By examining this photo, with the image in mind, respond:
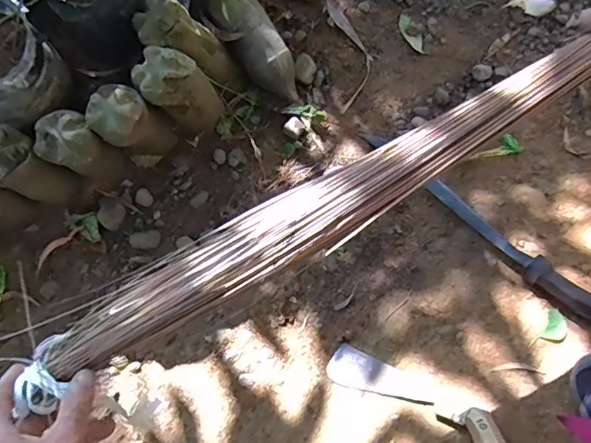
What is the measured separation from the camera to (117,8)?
2.465ft

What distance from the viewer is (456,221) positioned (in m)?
0.842

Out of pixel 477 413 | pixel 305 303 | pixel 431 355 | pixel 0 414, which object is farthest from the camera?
pixel 305 303

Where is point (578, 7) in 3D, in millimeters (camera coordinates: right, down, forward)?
(591, -446, 983)

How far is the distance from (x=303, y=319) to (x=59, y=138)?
1.533ft

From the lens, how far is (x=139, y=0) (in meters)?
0.790

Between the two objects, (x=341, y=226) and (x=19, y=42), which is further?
(x=19, y=42)

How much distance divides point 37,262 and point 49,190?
0.128 meters

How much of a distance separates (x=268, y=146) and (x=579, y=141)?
0.573 m

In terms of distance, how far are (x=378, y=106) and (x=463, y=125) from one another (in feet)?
1.654

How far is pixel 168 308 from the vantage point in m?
0.441

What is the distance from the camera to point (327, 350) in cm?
78.9

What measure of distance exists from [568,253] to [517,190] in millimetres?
140

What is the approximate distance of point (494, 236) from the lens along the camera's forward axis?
788mm

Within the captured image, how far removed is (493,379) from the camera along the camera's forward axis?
0.714 meters

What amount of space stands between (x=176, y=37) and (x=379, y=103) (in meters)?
0.395

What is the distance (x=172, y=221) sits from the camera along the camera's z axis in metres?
0.871

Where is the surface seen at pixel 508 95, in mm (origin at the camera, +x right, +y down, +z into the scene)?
(205, -121, 458)

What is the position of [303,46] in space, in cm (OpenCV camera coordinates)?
(1.6, -35.5, 98.2)

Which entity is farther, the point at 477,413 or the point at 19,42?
the point at 19,42

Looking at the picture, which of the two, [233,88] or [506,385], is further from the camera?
[233,88]

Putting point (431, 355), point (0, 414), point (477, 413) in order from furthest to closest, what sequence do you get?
point (431, 355) → point (477, 413) → point (0, 414)

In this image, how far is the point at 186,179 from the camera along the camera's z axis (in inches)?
34.88
